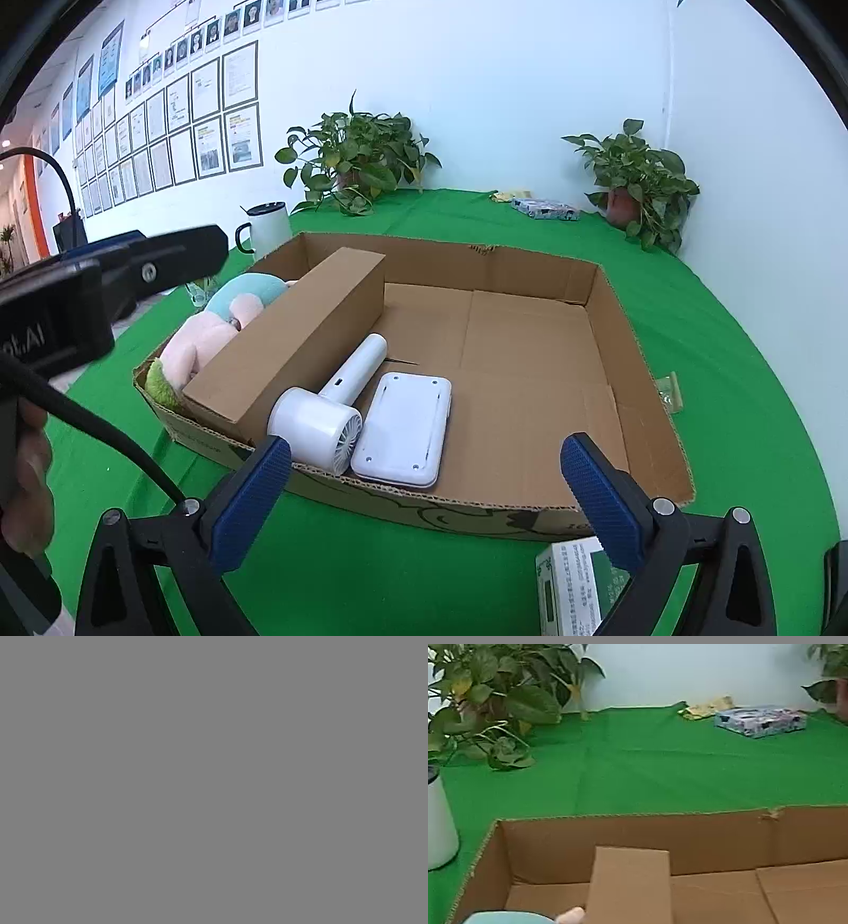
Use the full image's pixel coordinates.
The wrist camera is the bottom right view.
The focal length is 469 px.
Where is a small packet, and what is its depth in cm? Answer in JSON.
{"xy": [759, 721], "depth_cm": 100.8}
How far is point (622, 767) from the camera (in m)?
0.819
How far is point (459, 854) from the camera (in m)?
0.542
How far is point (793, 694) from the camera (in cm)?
126.9
